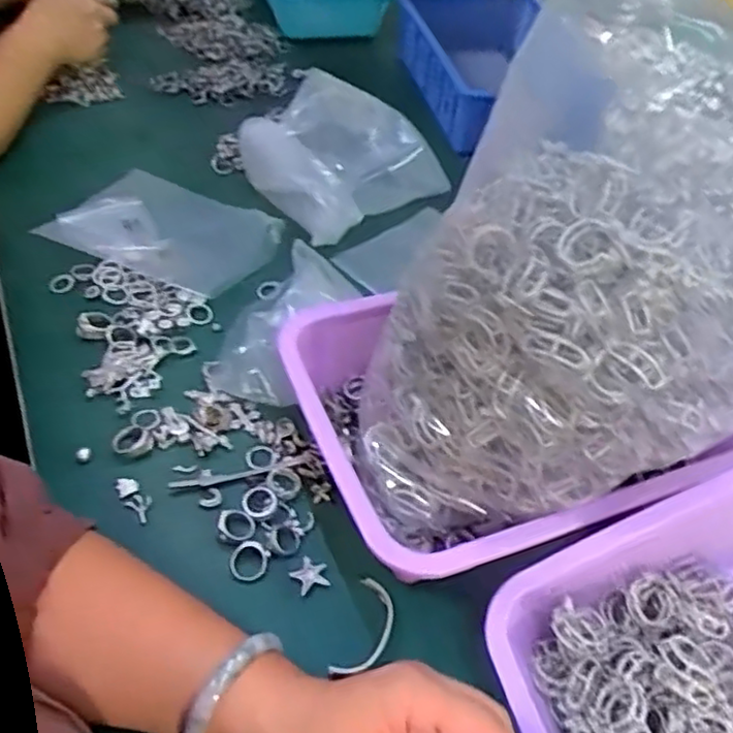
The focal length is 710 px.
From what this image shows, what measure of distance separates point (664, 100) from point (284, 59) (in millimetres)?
485

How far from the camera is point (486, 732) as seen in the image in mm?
308

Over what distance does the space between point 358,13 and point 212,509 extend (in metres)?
0.723

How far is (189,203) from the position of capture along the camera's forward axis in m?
0.706

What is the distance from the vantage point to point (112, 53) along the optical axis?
0.825 m

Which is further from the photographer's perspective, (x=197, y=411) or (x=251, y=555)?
(x=197, y=411)

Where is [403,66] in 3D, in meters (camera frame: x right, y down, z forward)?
(0.051, -0.420, 0.991)

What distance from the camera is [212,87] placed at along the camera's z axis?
821 millimetres

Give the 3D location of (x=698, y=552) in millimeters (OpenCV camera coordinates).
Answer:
(201, 113, 428)

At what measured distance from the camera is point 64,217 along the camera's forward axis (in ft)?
2.144

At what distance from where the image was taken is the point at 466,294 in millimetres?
350

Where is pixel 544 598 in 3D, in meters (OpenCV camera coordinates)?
(0.103, 0.134, 0.410)

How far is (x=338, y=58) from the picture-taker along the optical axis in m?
0.955

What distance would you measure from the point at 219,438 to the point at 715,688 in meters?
0.346

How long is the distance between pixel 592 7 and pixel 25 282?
0.856 meters

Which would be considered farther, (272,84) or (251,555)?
(272,84)

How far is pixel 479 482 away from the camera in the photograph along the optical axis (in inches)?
16.50

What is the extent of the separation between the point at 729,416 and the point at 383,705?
21.2cm

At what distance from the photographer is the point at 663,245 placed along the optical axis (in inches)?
12.11

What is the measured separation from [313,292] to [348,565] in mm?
211

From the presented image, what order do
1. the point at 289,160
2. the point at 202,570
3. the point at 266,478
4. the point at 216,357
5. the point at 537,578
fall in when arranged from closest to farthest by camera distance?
the point at 537,578 → the point at 202,570 → the point at 266,478 → the point at 216,357 → the point at 289,160

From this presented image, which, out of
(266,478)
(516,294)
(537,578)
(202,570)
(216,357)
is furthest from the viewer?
(216,357)

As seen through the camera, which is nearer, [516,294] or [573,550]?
[516,294]
